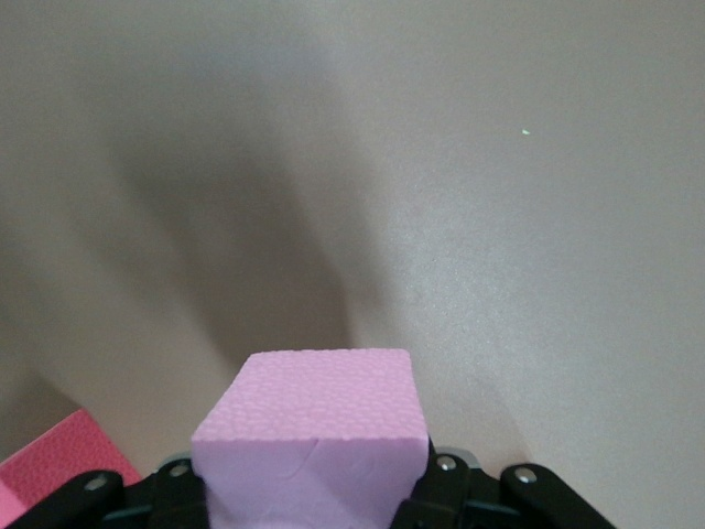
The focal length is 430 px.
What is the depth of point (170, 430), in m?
0.24
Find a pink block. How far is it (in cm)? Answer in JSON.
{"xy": [314, 441], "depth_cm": 10.0}
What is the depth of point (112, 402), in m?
0.24
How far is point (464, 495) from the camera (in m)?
0.10
